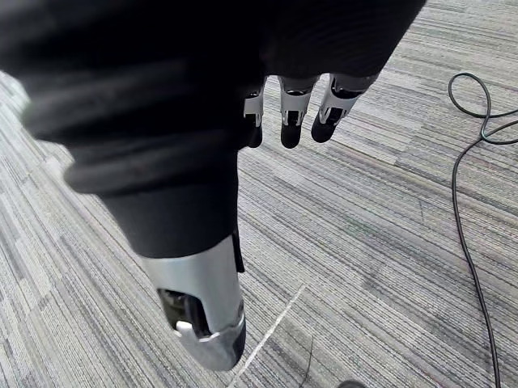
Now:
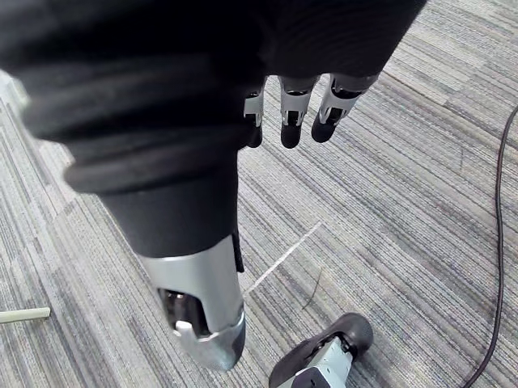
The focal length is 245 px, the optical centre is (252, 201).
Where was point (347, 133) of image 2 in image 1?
[315, 197]
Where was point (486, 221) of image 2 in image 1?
[458, 265]
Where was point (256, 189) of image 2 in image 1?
hidden
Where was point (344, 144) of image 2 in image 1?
[313, 207]
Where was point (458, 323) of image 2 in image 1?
[459, 378]
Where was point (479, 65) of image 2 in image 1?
[417, 127]
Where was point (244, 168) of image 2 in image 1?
hidden
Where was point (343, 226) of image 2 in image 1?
[326, 287]
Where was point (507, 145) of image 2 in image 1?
[458, 193]
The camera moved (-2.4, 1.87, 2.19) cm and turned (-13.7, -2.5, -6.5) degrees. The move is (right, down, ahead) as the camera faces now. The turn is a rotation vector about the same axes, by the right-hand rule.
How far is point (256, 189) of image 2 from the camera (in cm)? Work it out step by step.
Match in image 1: hidden, so can't triangulate
Depth ≈ 54.5 cm
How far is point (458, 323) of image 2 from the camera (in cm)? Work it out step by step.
Match in image 1: (459, 378)
Lens distortion: too large to triangulate
Depth ≈ 37.7 cm
